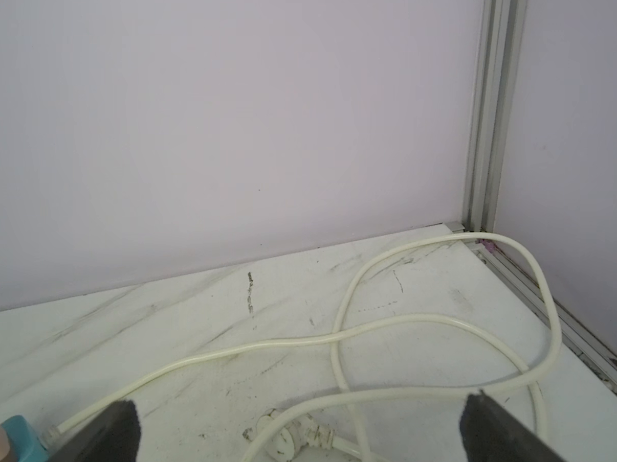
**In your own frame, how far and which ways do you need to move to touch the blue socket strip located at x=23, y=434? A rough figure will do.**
Left 8 inches / down 7 inches / forward 4 inches

